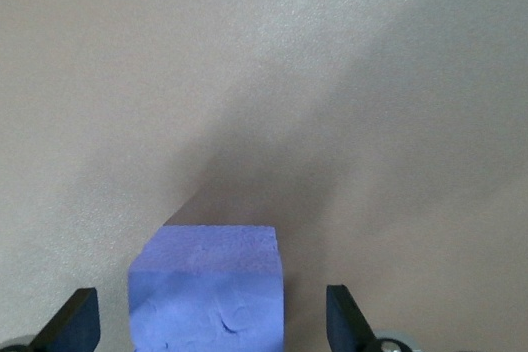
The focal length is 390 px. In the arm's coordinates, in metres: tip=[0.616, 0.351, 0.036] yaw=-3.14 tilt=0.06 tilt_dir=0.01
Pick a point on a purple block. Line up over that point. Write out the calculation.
Purple block: pixel (206, 315)
Spot straight below the gripper: (213, 291)
Offset right in the image ≈ -0.002 m
Offset up in the image ≈ -0.003 m
Image right, in the arm's axes = (cos(yaw), sin(yaw)) = (cos(-3.14), sin(-3.14)) = (-1.000, -0.002)
Image up, in the arm's axes = (-sin(yaw), cos(yaw)) = (0.002, -1.000)
Move = offset right * image right + offset up * image up = -0.002 * (-1.000, -0.002) + (-0.003) * (0.002, -1.000) = (0.002, 0.003) m
Goal = tip + move = (0.616, 0.351) + (0.002, 0.003) = (0.618, 0.354) m
Distance to move = sqrt(0.002^2 + 0.003^2) = 0.004 m
Lined up to begin with (within 0.02 m)? 0.004 < 0.02, so yes
